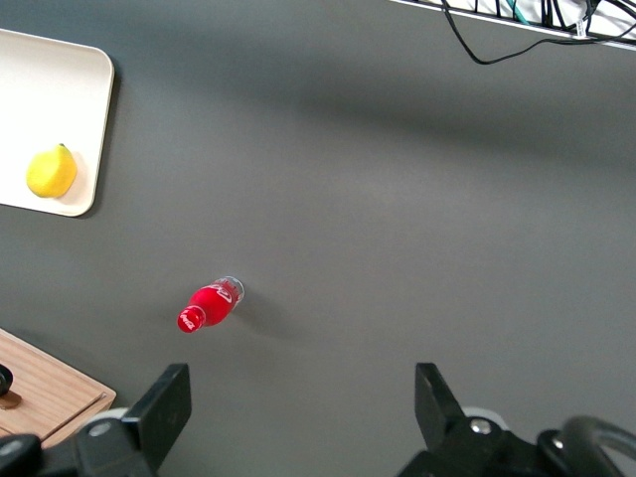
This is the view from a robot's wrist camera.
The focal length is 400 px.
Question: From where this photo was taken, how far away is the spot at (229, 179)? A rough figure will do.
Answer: 635 millimeters

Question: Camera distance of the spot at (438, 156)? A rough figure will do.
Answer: 625 millimeters

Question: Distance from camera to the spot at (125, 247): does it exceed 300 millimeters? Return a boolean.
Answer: true

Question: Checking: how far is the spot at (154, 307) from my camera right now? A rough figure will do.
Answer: 660 millimeters

